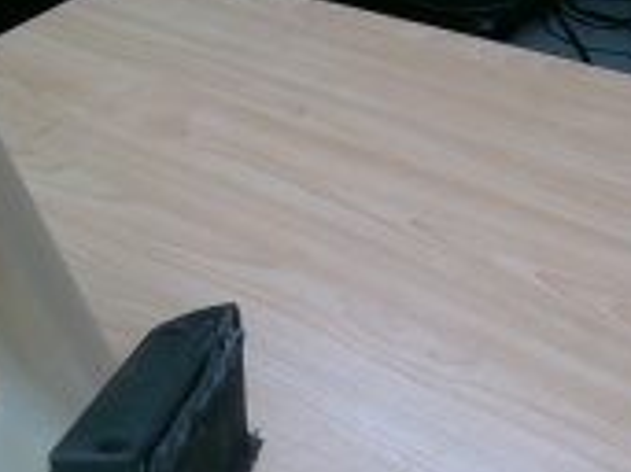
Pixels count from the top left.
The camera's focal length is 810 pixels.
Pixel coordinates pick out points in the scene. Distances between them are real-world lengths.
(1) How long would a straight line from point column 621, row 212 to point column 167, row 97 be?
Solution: 31.0 cm.
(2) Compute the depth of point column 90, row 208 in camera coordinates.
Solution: 47.3 cm.
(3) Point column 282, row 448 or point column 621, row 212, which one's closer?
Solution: Point column 282, row 448.
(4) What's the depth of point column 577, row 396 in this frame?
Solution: 31.4 cm.
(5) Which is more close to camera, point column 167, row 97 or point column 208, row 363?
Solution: Point column 208, row 363.
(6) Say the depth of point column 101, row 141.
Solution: 52.7 cm.
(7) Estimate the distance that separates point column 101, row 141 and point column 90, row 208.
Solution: 6.9 cm.
